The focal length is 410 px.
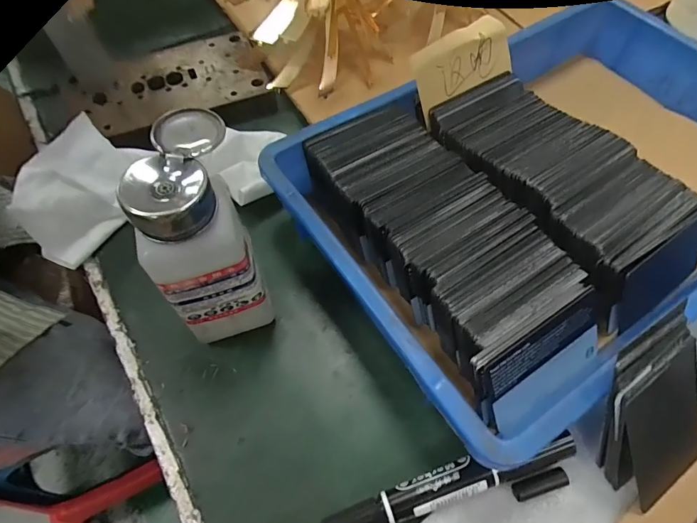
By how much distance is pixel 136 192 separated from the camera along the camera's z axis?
0.190 meters

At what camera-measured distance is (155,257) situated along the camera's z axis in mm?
201

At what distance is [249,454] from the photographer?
24.9 cm

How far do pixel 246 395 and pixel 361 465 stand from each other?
0.084 m

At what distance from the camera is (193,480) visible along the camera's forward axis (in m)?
0.240

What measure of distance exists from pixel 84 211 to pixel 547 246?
33.1 cm

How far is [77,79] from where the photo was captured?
14.35 inches

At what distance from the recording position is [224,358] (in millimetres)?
277

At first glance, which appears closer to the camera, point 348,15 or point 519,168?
point 519,168

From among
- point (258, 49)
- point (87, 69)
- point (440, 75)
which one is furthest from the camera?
point (258, 49)

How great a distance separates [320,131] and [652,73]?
310 millimetres

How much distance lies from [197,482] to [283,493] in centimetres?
5.0

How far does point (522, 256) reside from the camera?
0.808 ft

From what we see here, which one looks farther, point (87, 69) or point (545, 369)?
point (87, 69)

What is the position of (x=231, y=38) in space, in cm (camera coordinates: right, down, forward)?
(-11.5, -22.1, 41.4)

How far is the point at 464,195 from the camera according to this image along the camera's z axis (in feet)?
0.894

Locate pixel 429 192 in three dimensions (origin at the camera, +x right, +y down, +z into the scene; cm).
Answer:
(5.5, -4.6, 27.5)

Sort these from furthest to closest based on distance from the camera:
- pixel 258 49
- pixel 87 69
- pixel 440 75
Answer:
pixel 258 49
pixel 87 69
pixel 440 75

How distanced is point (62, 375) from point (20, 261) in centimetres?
25.3

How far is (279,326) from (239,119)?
0.193m

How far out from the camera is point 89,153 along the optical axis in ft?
0.994

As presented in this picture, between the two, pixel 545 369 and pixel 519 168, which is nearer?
pixel 545 369

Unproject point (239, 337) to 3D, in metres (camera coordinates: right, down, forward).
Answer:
(-0.074, 0.052, 0.283)
